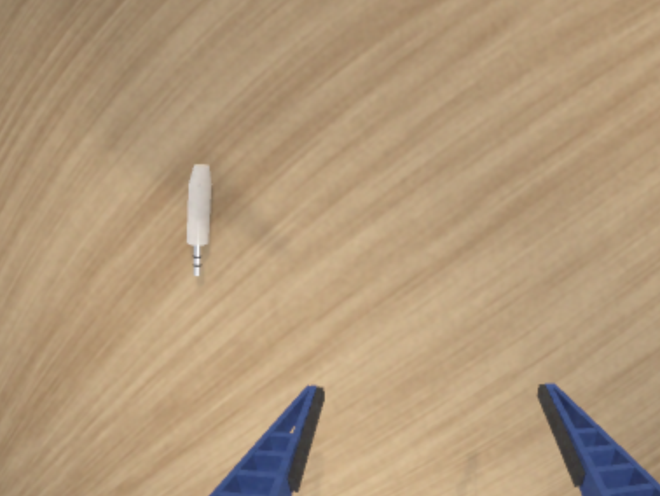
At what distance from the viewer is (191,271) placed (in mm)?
191

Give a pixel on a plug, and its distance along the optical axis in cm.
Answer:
[199,212], 17.4 cm

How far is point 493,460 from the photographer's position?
0.195m

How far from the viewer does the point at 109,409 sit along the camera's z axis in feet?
0.729

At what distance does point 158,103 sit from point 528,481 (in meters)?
0.242

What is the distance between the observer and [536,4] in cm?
14.1

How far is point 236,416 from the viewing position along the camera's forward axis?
0.685 ft

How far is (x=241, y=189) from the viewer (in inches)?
6.99

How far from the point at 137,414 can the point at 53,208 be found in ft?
0.362

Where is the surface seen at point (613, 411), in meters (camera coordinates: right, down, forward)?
(0.131, 0.076, 0.179)

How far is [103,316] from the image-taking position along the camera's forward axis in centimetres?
20.5

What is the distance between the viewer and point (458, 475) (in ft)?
0.659

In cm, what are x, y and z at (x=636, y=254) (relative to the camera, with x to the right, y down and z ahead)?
(12.2, 0.0, 15.8)
